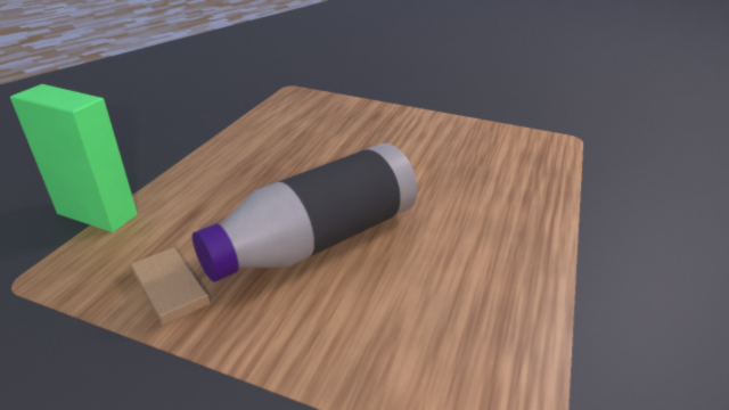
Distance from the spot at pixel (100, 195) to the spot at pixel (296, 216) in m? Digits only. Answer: 0.131
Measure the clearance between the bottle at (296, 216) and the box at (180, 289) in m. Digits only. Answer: 0.006
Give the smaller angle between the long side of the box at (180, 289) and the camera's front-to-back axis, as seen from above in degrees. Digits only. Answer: 39
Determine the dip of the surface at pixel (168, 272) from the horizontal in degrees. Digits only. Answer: 0
